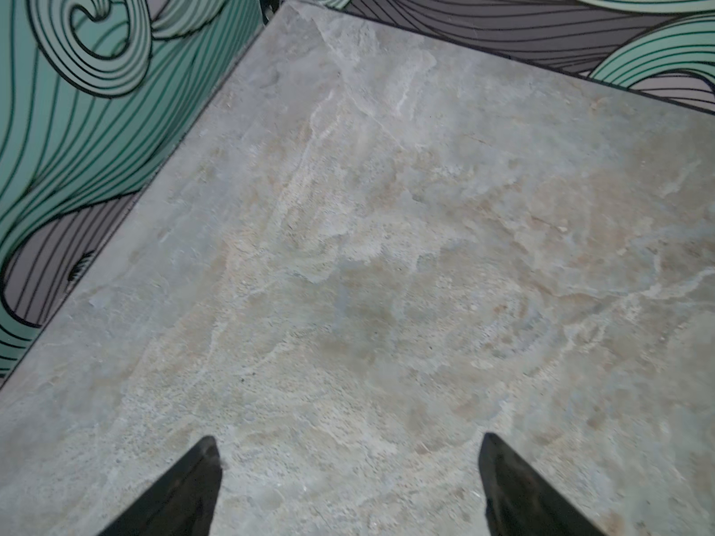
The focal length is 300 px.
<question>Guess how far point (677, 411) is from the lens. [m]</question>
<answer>0.237</answer>
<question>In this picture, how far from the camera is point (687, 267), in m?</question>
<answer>0.287</answer>
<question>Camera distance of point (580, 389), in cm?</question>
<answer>23.9</answer>
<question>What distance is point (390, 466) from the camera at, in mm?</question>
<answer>211</answer>
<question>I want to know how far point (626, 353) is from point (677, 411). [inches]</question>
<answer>1.9</answer>
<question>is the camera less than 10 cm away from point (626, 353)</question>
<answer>Nope.</answer>
